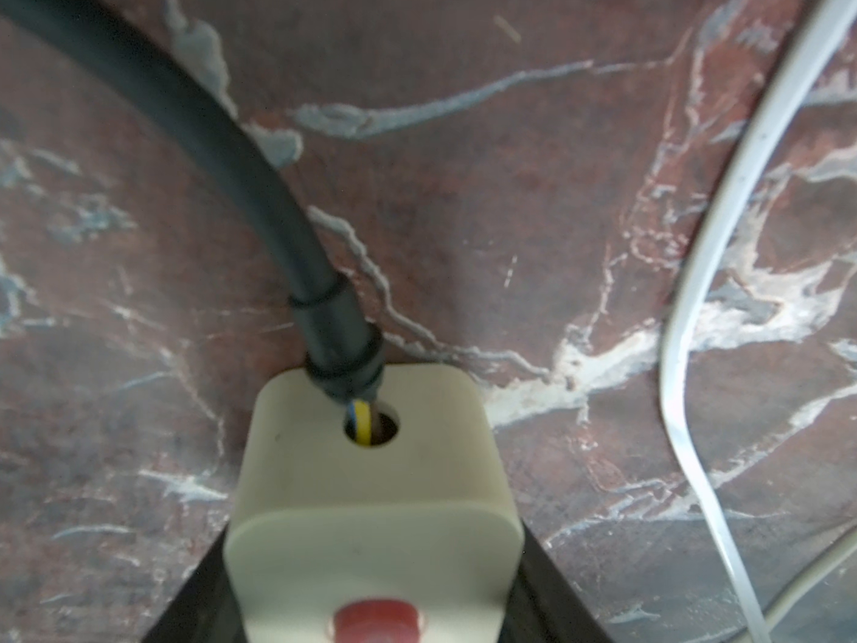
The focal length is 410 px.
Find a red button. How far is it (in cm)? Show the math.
Position in the image: (365, 616)
Opposite edges: (334, 621), (418, 621)
Size in the image = 418 − 334 = 84 px
Real size ≈ 1.4 cm
Depth = focal length × real size ÷ size in the image = 410 × 1.4 ÷ 84 = 6.8 cm
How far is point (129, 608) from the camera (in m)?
0.11
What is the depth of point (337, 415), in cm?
7.4
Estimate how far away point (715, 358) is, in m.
0.10
